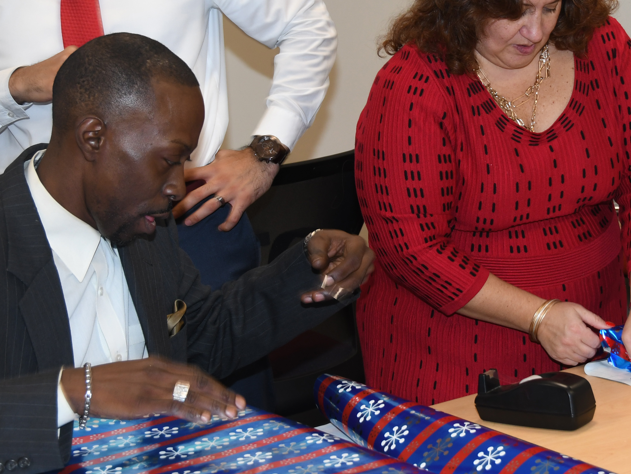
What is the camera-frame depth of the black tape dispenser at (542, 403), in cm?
150.8
